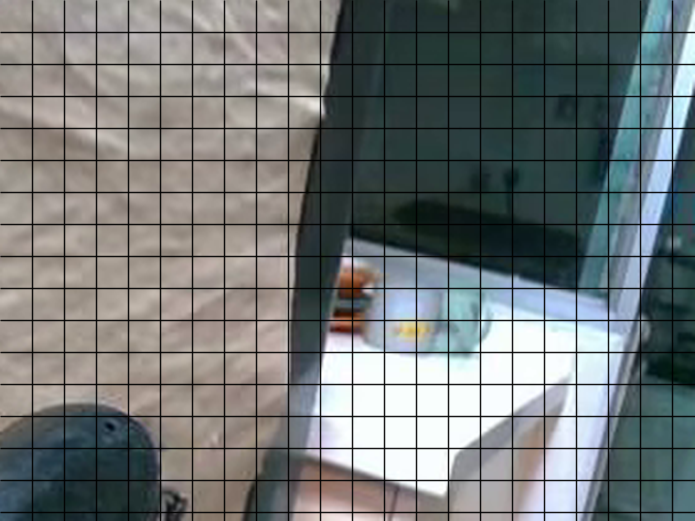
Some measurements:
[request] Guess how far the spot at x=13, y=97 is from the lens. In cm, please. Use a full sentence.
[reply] The range from the camera to the spot at x=13, y=97 is 33.3 cm.
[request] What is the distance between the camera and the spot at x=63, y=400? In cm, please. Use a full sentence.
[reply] The spot at x=63, y=400 lies at roughly 37.8 cm from the camera.
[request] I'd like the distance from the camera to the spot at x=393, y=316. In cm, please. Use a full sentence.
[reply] The spot at x=393, y=316 is at a depth of 100.7 cm.
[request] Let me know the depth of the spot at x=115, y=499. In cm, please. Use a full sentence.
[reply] The spot at x=115, y=499 is at a depth of 9.0 cm.
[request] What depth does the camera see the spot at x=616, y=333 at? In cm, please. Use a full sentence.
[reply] The estimated depth of the spot at x=616, y=333 from the camera is 112.2 cm.
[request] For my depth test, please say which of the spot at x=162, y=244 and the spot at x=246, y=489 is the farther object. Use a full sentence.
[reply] Looking at the spot at x=162, y=244 and the spot at x=246, y=489, the one further back is the spot at x=246, y=489.
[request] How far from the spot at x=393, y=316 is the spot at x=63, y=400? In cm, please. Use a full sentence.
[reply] The segment joining the spot at x=63, y=400 and the spot at x=393, y=316 has a length of 64.7 cm.
